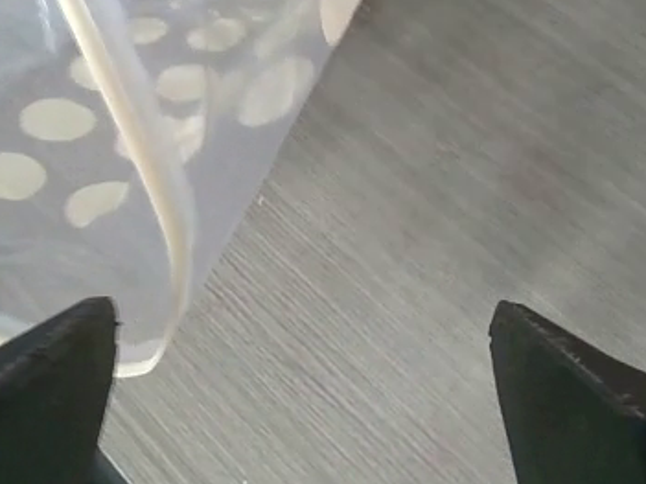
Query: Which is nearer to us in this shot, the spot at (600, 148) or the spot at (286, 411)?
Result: The spot at (600, 148).
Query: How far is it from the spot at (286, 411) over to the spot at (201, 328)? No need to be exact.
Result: 61 mm.
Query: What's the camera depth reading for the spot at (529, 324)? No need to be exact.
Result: 127 mm.
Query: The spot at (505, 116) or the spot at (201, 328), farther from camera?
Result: The spot at (201, 328).
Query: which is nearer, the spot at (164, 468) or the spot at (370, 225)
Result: The spot at (370, 225).
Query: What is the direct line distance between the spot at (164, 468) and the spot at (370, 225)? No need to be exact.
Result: 176 mm.
